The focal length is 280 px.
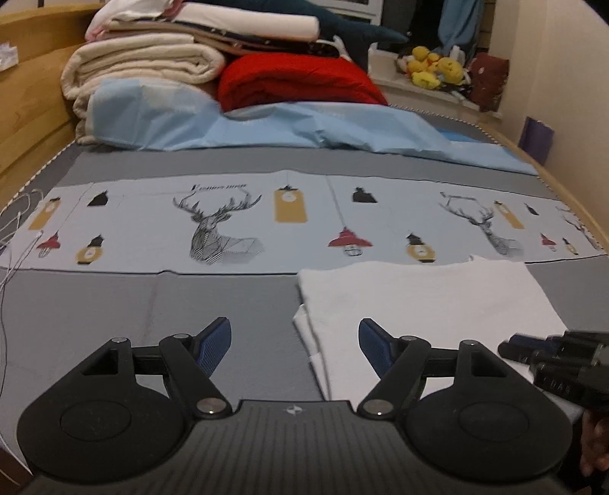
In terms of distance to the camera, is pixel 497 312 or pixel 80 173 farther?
pixel 80 173

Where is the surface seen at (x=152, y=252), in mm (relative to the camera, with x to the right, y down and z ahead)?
(-245, -5, 438)

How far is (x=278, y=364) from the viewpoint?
32.5 cm

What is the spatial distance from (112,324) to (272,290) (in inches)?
9.54

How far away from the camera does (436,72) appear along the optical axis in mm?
1219

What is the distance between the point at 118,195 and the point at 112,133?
31.5 cm

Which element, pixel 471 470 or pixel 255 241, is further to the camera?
pixel 255 241

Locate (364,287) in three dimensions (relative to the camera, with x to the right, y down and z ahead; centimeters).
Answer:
(9.9, 4.7, 41.4)

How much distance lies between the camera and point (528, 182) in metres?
0.849

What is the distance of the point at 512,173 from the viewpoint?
881 millimetres

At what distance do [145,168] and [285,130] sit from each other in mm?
419

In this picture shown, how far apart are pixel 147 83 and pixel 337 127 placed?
0.590m

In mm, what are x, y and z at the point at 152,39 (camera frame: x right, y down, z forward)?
(-461, -688, 618)

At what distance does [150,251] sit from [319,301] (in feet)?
0.969

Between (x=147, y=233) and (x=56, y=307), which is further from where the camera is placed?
(x=147, y=233)

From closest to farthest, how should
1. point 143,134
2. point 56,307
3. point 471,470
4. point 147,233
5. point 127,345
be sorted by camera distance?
point 471,470 < point 127,345 < point 56,307 < point 147,233 < point 143,134

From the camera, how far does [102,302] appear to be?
35.4 centimetres

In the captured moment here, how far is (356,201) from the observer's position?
59.8cm

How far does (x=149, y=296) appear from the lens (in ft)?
1.231

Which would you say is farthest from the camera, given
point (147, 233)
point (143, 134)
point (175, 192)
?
point (143, 134)

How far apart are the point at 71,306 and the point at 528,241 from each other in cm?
98.3

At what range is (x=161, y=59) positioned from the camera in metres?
0.674

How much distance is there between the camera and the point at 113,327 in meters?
0.328
